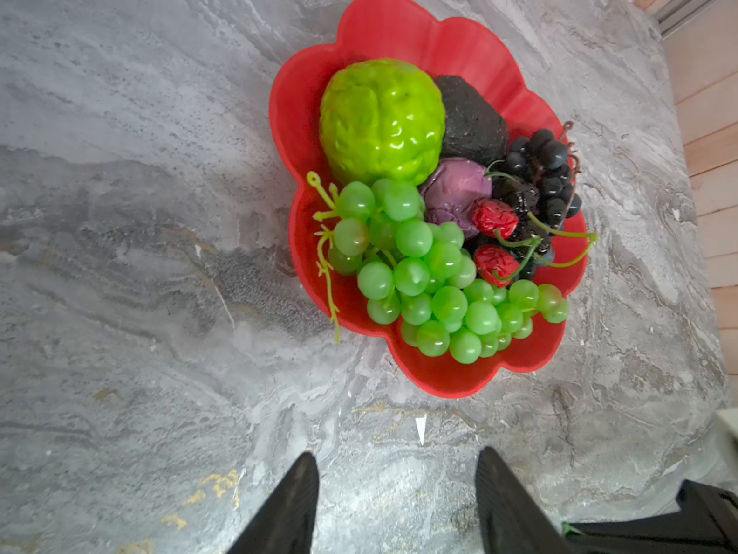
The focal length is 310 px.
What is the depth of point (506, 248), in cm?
21.0
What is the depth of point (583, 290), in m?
0.340
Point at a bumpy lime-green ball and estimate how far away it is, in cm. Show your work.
Pixel: (382, 125)
Edge pixels: (320, 119), (444, 123)
Size in the image = sqrt((444 - 320)^2 + (123 - 119)^2) = 124 px
Physical size: about 7.0 cm
Depth = focal length * physical size / size in the image = 310 * 7.0 / 124 = 17.5 cm
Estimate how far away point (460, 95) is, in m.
0.212
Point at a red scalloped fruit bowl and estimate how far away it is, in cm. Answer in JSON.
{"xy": [385, 28], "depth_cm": 20.5}
